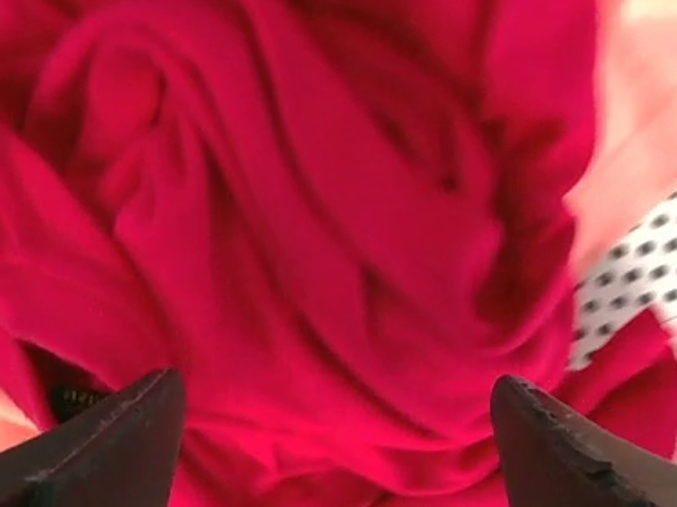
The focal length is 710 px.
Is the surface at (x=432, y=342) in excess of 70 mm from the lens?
Yep
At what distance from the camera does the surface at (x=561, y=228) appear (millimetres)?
The depth is 180 mm.
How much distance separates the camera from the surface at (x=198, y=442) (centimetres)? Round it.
19 cm.
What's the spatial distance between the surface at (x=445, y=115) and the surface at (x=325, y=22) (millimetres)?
38 mm
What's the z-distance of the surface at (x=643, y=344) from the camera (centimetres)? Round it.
Roughly 23 cm.
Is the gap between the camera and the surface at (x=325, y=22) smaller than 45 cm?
Yep
